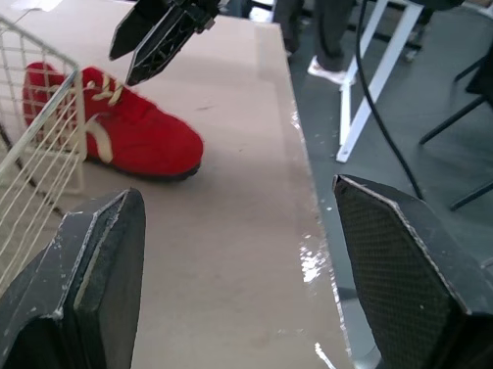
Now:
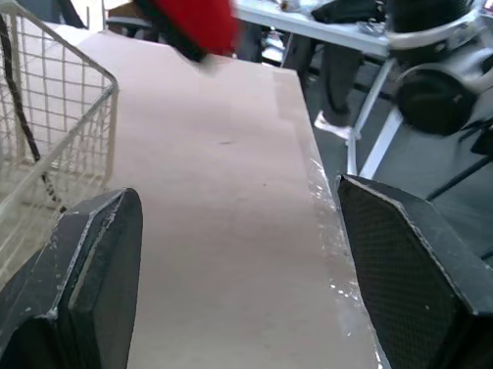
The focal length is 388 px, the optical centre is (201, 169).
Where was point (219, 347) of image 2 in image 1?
[192, 315]
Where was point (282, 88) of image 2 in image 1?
[264, 46]
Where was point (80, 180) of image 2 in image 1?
[56, 160]
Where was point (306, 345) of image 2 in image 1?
[274, 308]
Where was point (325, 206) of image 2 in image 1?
[301, 169]
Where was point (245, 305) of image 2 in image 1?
[218, 274]
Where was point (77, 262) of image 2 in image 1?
on the gripper
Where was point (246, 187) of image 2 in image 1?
[223, 155]
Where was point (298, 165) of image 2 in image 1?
[276, 129]
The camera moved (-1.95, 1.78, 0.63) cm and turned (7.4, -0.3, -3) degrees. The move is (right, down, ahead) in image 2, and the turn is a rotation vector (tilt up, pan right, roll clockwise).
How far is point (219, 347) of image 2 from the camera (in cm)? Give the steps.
Same point in image 1: (192, 315)
Lens distortion: small
Without the rotation = (192, 315) rotated by (-7.4, 0.3, 3) degrees = (184, 375)
Shift in x = 184 - 219 = -35 px
Pixels from centre = 184 - 201 = -17 px
Depth = (focal length · move right - pixels from centre · move ahead) / shift = (388 · (-1.95) - (-17) · 0.63) / (-35) = (-756.6 - (-10.71)) / (-35) = -745.89 / (-35) = 21.3 cm
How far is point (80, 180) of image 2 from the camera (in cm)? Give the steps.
Same point in image 1: (56, 160)
Lens distortion: small
Without the rotation = (56, 160) rotated by (-7.4, 0.3, 3) degrees = (57, 203)
Shift in x = 57 - 80 = -23 px
Pixels from centre = 57 - 201 = -144 px
Depth = (focal length · move right - pixels from centre · move ahead) / shift = (388 · (-1.95) - (-144) · 0.63) / (-23) = (-756.6 - (-90.72)) / (-23) = -665.88 / (-23) = 29.0 cm
